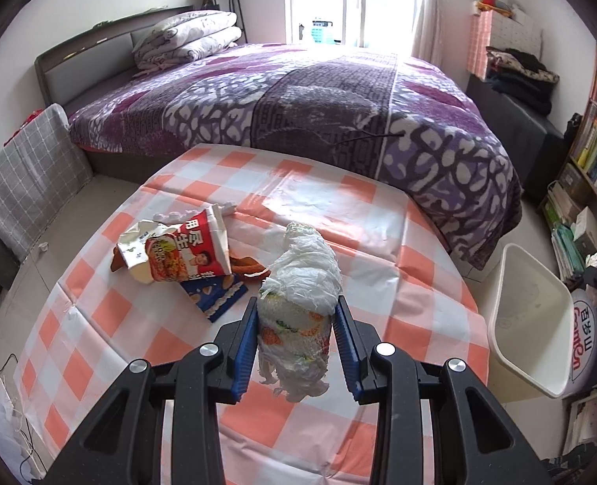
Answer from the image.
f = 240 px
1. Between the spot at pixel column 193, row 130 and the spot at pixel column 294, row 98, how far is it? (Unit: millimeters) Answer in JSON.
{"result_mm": 257}
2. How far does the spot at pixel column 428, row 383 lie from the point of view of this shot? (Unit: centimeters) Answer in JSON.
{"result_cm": 6.2}
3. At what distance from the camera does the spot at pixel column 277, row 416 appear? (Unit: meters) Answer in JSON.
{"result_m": 0.179}
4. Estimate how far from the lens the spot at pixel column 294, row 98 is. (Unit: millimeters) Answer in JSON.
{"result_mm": 411}
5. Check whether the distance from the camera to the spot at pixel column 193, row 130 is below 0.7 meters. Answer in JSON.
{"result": true}
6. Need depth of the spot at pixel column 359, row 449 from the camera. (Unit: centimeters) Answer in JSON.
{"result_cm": 15.5}
